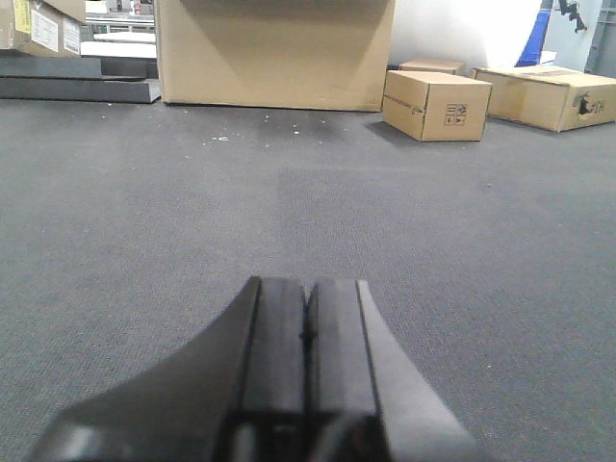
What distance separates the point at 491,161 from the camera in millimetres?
705

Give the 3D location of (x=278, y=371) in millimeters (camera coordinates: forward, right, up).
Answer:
(84, -3, -28)

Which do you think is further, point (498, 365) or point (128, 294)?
point (128, 294)

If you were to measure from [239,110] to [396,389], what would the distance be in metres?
0.89

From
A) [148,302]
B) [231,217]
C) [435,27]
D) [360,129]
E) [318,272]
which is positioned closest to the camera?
[148,302]

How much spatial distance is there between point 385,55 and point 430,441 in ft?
3.13

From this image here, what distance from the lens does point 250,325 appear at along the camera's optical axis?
9.6 centimetres

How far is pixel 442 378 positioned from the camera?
0.942ft

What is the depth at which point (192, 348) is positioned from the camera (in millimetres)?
87

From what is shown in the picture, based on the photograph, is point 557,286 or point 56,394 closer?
point 56,394

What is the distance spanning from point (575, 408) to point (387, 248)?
0.644 feet

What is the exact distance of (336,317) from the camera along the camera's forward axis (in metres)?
0.10

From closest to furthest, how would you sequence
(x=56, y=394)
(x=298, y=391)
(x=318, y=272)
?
1. (x=298, y=391)
2. (x=56, y=394)
3. (x=318, y=272)

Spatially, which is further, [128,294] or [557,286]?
[557,286]

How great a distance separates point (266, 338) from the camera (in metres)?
0.09

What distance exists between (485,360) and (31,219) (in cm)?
40.6

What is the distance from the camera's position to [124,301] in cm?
33.8

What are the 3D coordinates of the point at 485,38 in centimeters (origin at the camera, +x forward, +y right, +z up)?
(104.2, 40.5, 37.3)

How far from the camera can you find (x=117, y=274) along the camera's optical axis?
1.216 feet

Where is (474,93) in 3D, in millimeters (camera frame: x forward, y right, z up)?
(767, 282, 186)

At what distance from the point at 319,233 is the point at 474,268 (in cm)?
14.2

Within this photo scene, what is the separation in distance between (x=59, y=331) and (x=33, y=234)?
15.4 cm

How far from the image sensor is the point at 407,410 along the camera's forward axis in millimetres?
73
